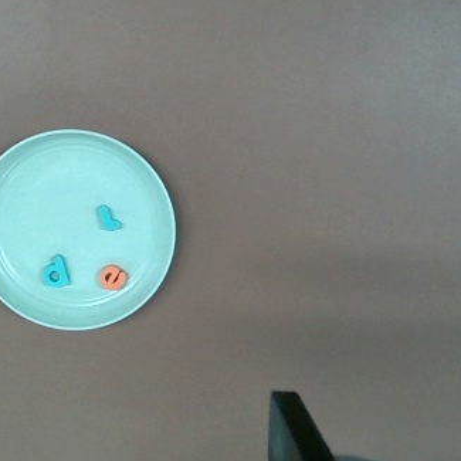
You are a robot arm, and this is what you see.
The gripper is lined up with the blue plate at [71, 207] once it moves 2.5 inches left and 0.4 inches up.
The forward distance from the fingertips along the tool axis to the blue plate is 15.2 inches.
